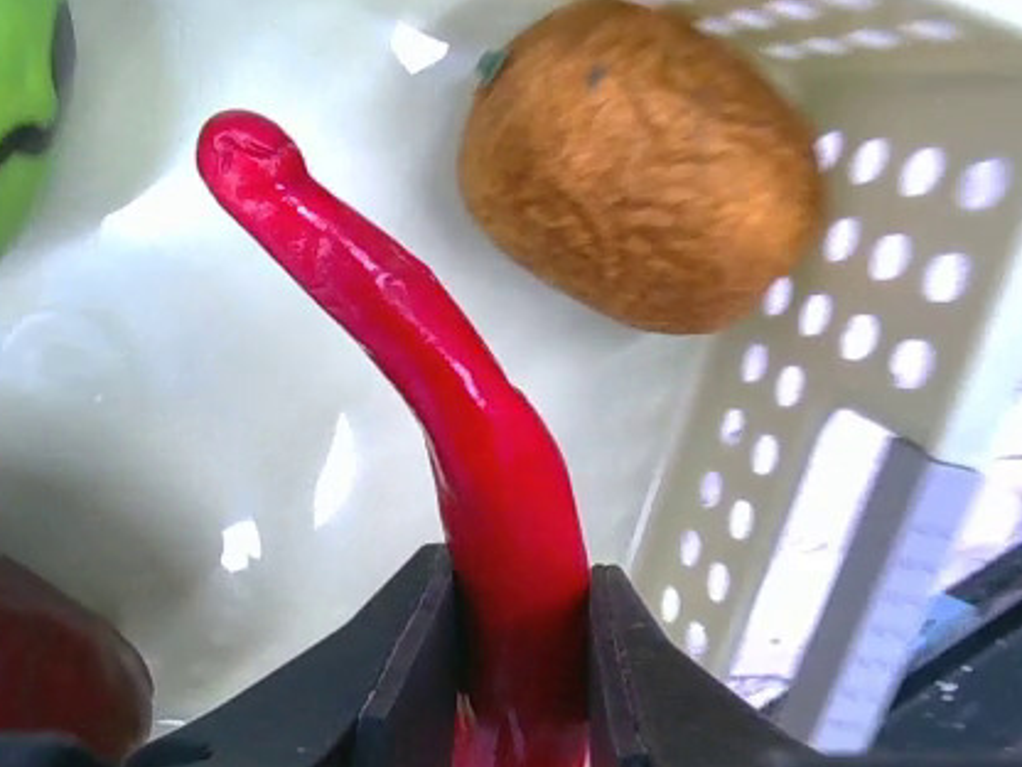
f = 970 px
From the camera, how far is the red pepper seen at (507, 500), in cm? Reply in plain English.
The red pepper seen at (507, 500) lies at roughly 12.0 cm from the camera.

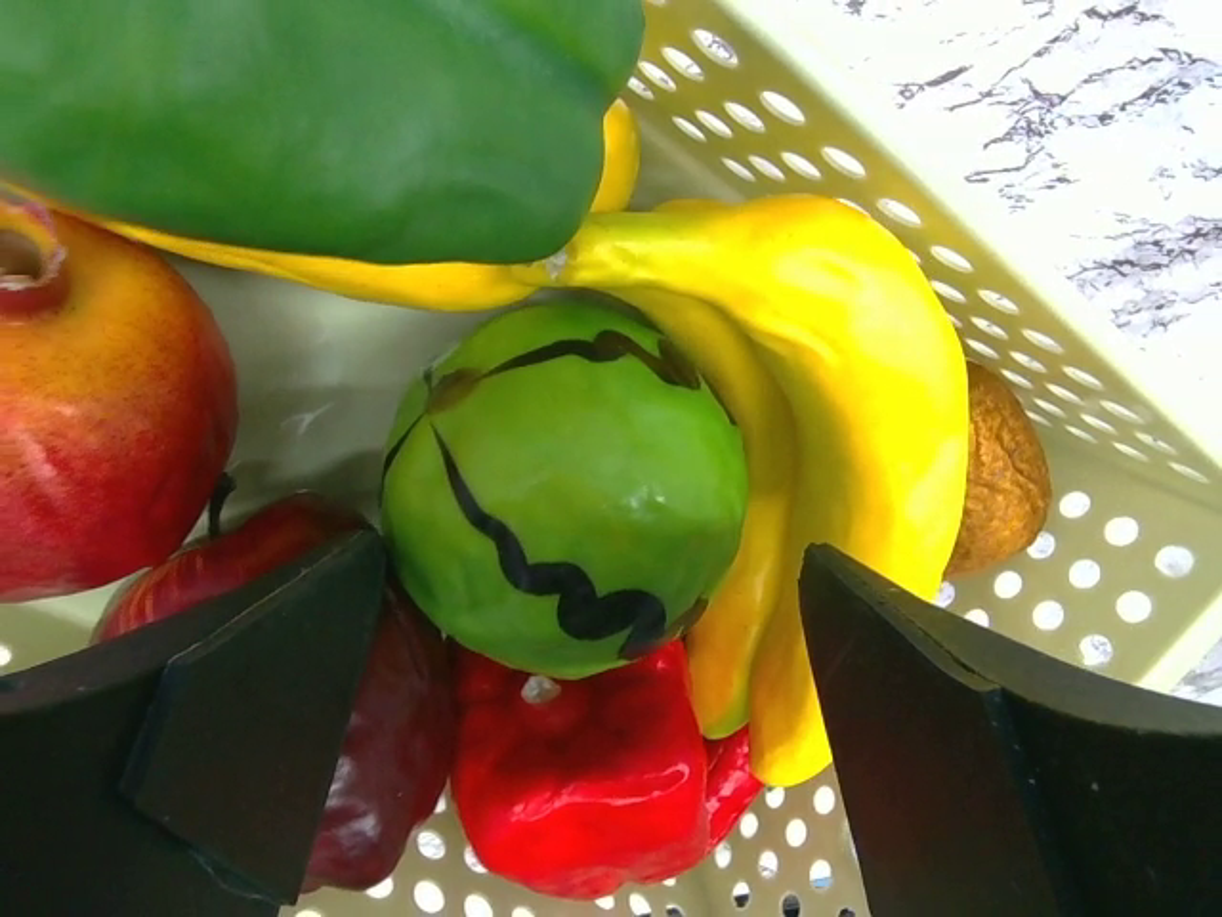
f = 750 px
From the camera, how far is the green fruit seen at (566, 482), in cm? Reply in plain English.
The green fruit seen at (566, 482) lies at roughly 13.1 cm from the camera.

